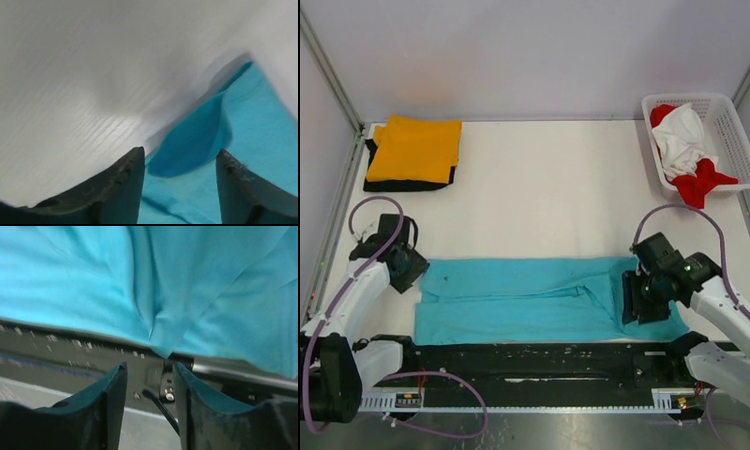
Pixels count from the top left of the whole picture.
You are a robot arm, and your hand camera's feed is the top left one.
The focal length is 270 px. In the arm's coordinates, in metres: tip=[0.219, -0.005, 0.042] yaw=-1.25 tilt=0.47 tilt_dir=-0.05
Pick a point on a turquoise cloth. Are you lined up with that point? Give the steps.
Turquoise cloth: pixel (273, 148)
Spot straight below the gripper: (169, 125)
Error right in the picture ~ 0.078 m
Error up in the picture ~ -0.026 m
Picture right, in the arm's axes = (cos(yaw), sin(yaw)) = (cos(-1.25), sin(-1.25)) = (0.315, -0.949)
Picture up, in the arm's axes = (-sin(yaw), cos(yaw)) = (0.949, 0.315)
Move = error right * picture right + error up * picture up = 0.078 * (0.315, -0.949) + (-0.026) * (0.949, 0.315) = (0.000, -0.082) m
Goal = tip + move = (0.219, -0.005) + (0.000, -0.082) = (0.219, -0.087) m
Distance to move = sqrt(0.000**2 + (-0.082)**2) = 0.082 m
Lined up (within 0.02 m)? 0.082 >= 0.02, so no
